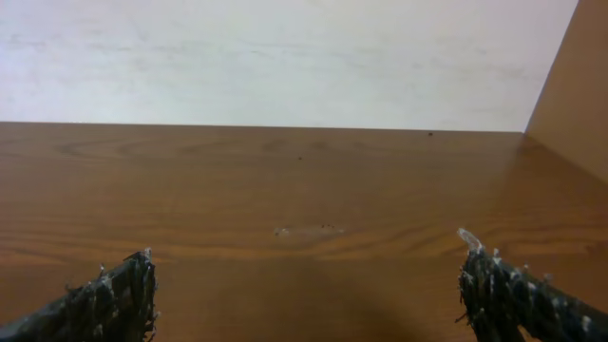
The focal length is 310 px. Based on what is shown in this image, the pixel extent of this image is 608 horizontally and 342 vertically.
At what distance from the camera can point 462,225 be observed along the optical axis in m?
0.387

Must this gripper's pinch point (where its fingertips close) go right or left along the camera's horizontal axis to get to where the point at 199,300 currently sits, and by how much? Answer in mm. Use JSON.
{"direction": "left", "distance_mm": 91}

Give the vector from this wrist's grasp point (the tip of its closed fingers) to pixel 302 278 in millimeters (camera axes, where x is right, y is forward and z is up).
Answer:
(2, 206, -72)

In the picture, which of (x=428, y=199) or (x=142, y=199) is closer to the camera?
(x=142, y=199)

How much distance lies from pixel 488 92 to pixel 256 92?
1.515 feet

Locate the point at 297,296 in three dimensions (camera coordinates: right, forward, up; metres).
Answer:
(-0.003, 0.283, -0.117)

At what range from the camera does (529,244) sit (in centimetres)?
36.3

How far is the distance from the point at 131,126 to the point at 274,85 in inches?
10.91

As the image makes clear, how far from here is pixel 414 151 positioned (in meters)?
0.557

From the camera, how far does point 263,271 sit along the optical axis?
30.5 cm

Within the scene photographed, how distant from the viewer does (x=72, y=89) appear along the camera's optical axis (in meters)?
0.537

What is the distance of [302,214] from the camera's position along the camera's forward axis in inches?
15.17

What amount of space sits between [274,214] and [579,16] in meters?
0.654

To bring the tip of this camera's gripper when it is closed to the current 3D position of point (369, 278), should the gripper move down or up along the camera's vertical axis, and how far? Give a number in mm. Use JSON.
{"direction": "down", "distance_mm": 74}

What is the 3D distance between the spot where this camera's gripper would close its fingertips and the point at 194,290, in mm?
225

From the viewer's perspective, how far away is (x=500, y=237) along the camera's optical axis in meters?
0.372

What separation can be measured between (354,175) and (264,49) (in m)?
0.268

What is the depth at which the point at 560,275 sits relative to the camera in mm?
324

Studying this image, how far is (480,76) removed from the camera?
1.963 feet

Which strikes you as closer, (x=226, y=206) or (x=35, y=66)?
(x=226, y=206)

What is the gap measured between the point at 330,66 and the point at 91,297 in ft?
1.790

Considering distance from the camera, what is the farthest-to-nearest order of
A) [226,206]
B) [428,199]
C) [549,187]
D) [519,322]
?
1. [549,187]
2. [428,199]
3. [226,206]
4. [519,322]

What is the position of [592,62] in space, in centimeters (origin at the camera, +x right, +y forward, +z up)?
(50.7, 53.3, 18.7)

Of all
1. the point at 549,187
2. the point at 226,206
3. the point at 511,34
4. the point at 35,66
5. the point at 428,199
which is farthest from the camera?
the point at 511,34

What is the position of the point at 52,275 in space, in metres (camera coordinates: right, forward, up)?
(-0.232, 0.285, -0.099)

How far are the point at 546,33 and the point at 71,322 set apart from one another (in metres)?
0.776

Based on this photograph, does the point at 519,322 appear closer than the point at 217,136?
Yes
